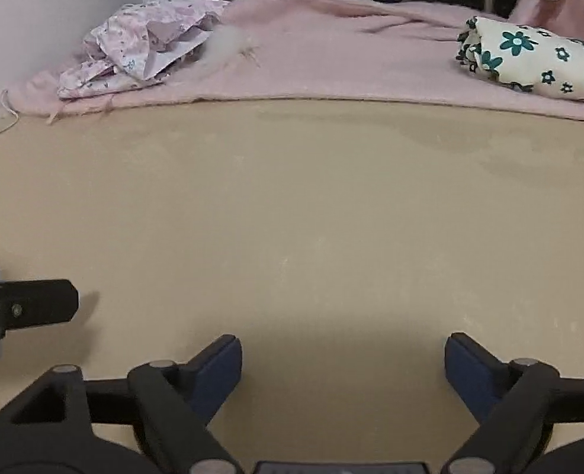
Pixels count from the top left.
camera depth of the surface at (58,3) (mm) ... 576
the surface at (240,265) range from camera (mm) ... 234
camera range to the surface at (31,410) (mm) ... 73
closer to camera (the surface at (241,22) vs the surface at (379,148)) ... surface at (379,148)
more distant of the surface at (470,101) / the surface at (289,286) ... surface at (470,101)
direct distance the surface at (240,265)–the surface at (379,148) (mm) ... 150
line length the surface at (31,410) to the surface at (470,101) (mm) ... 401
